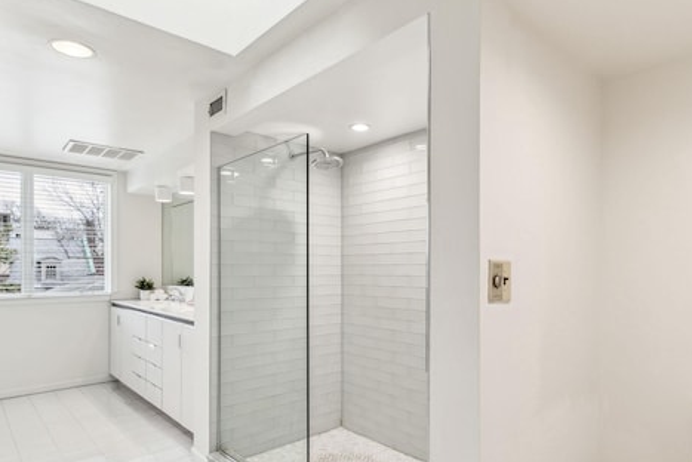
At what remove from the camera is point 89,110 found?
3255mm

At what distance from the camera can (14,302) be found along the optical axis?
4565mm

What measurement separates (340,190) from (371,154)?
0.44 metres

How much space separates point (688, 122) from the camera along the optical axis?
1736 mm

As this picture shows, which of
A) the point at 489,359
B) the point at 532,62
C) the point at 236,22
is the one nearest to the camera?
the point at 489,359

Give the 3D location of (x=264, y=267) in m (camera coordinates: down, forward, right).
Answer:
(0.22, 2.73, -0.48)

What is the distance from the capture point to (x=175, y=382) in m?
3.38

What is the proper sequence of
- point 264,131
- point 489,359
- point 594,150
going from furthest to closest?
1. point 264,131
2. point 594,150
3. point 489,359

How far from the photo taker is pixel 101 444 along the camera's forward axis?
10.7ft

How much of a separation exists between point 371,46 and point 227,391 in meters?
2.16

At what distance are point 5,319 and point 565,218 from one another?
507 cm

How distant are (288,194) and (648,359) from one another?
6.48 ft

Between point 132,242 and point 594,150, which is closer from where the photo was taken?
point 594,150

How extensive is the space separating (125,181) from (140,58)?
3.21m

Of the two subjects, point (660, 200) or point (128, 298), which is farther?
point (128, 298)

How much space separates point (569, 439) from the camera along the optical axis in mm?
1711

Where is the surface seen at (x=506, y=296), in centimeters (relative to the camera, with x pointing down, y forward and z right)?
(22, 142, 53)

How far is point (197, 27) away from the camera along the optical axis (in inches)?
87.7

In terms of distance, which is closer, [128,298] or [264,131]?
[264,131]

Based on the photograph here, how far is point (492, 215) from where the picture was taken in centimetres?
140

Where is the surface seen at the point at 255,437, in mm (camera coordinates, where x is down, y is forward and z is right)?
(1238, 2642, -535)

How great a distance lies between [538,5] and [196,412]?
9.52 ft

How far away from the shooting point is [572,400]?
1746 millimetres
